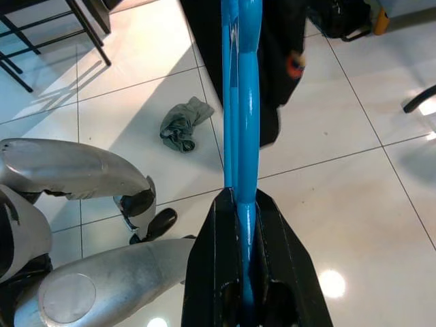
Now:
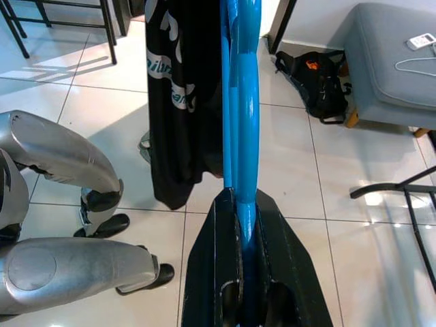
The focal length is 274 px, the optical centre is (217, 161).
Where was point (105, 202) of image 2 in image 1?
[140, 204]
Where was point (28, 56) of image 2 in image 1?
[31, 90]
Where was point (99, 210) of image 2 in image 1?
[138, 213]
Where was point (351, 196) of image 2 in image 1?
[405, 110]
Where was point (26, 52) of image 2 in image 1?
[27, 86]
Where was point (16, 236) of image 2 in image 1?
[47, 268]
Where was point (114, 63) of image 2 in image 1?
[109, 64]
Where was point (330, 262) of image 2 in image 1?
[401, 190]
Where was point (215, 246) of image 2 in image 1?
on the gripper
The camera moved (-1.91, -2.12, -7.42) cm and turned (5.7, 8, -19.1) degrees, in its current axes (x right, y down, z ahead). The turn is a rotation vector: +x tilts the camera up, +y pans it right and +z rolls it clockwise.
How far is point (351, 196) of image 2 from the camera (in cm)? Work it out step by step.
Match in image 1: (405, 110)
Lens distortion: small
Without the rotation = (405, 110) rotated by (-5.7, -8, 19.1) degrees = (355, 193)
Shift in x = 355 - 351 = 4 px, too small to triangulate
Depth by eye ≈ 108.3 cm
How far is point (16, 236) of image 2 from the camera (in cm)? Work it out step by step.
Match in image 1: (47, 268)
Lens distortion: small
Without the rotation = (47, 268) rotated by (-5.7, -8, 19.1) degrees = (-55, 236)
Shift in x = -55 - 16 = -71 px
Pixels from centre = -55 - 217 = -272 px
Depth = (focal length × move right - pixels from centre × move ahead) / shift = (274 × (-1.91) - (-272) × (-7.42)) / (-71) = (-523.34 - 2018.24) / (-71) = -2541.58 / (-71) = 35.8 cm
